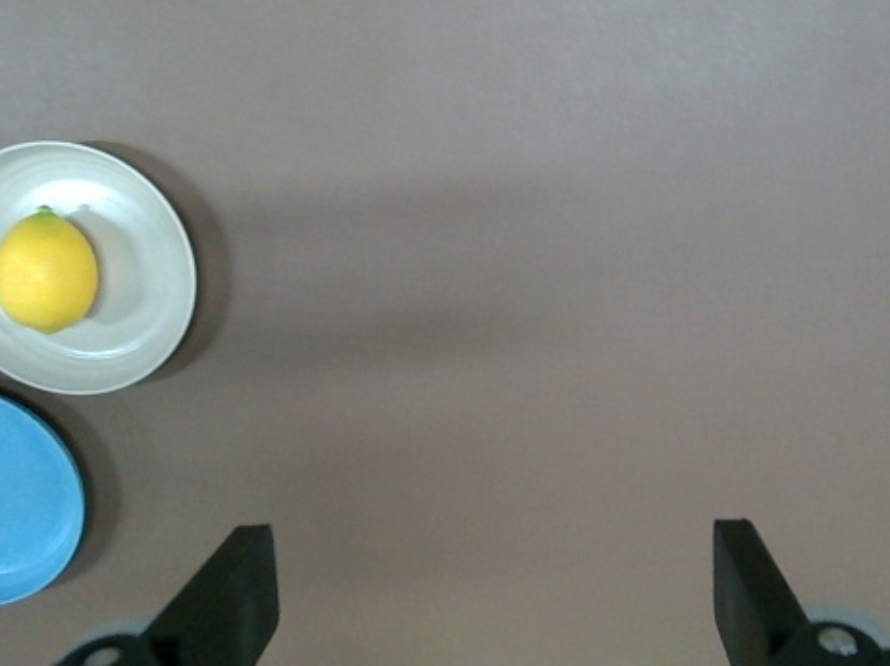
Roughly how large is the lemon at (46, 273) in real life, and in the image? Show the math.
Physical size: about 7.4 cm
Edges: (8, 313), (85, 235)
Size in the image = sqrt((85 - 8)^2 + (313 - 235)^2) = 110 px
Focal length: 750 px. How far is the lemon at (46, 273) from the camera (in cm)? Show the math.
Distance = focal length * physical size / size in the image = 750 * 7.4 / 110 = 50.5 cm
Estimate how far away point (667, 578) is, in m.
0.632
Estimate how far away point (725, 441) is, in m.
0.609
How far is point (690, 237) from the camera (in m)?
0.577
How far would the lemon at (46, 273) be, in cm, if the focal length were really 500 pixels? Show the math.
Distance = focal length * physical size / size in the image = 500 * 7.4 / 110 = 33.6 cm
